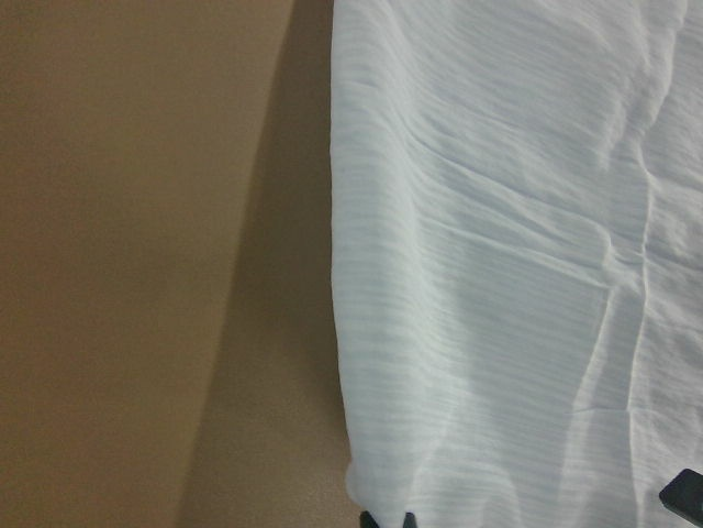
Q: Less than 80 mm from the camera: is that where the spot at pixel (6,250) is?
A. Yes
B. No
A: B. No
Q: Less than 80 mm from the camera: is that where the spot at pixel (361,303) is?
A. No
B. Yes
A: A. No
Q: Less than 300 mm from the camera: is that where the spot at pixel (225,231) is?
A. No
B. Yes
A: B. Yes
Q: Less than 100 mm from the camera: is that where the spot at pixel (244,299) is?
A. No
B. Yes
A: A. No
Q: Less than 580 mm from the camera: is that where the spot at pixel (661,278) is?
A. No
B. Yes
A: B. Yes
Q: Less than 340 mm from the camera: is that where the spot at pixel (402,395) is?
A. No
B. Yes
A: B. Yes
